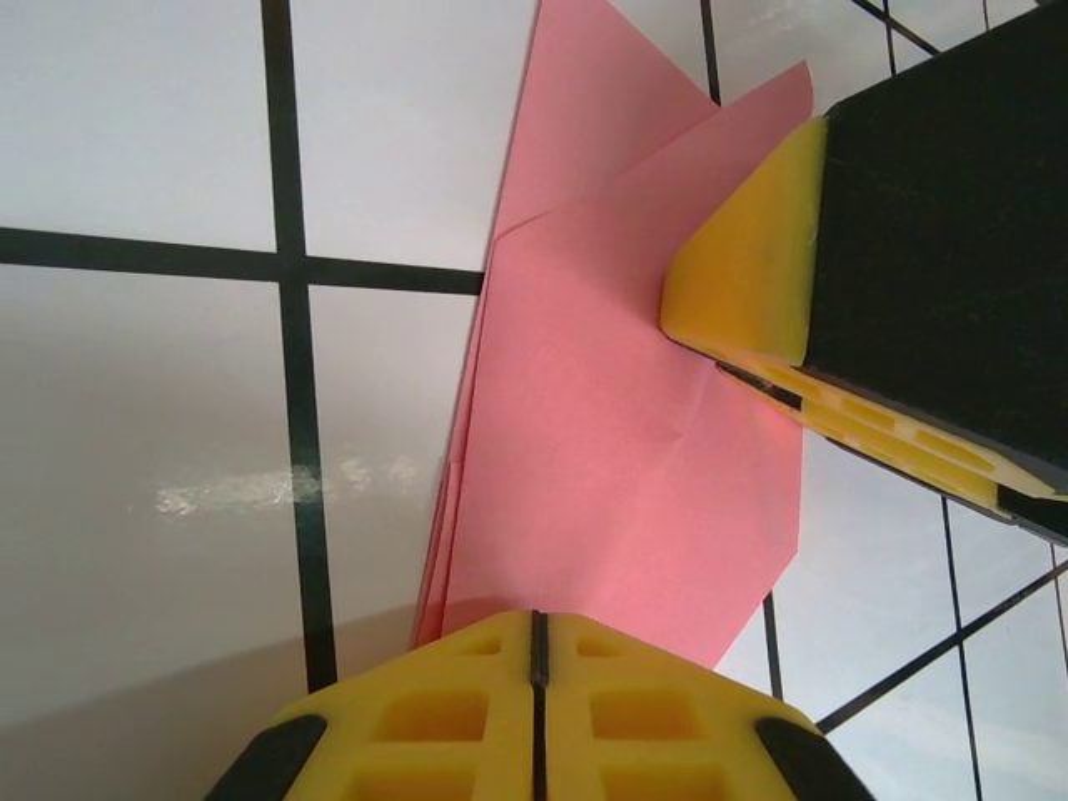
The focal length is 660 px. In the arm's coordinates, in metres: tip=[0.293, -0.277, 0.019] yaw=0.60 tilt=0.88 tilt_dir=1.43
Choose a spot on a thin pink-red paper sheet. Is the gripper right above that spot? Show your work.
Thin pink-red paper sheet: pixel (621, 488)
Going straight down, the gripper lands at: (494, 632)
Gap right in the picture ≈ 0.027 m
Gap up in the picture ≈ 0.022 m
Picture right, in the arm's axes = (cos(yaw), sin(yaw)) = (cos(0.60), sin(0.60)) = (0.825, 0.565)
Picture up, in the arm's axes = (-sin(yaw), cos(yaw)) = (-0.565, 0.825)
Move = gap right · picture right + gap up · picture up = 0.027 · (0.825, 0.565) + 0.022 · (-0.565, 0.825) = (0.010, 0.033) m
Goal = tip + move = (0.293, -0.277) + (0.010, 0.033) = (0.303, -0.244) m
Length of the move = √(0.010² + 0.033²) = 0.034 m
Lined up (within 0.02 m)? 0.034 ≥ 0.02, so no
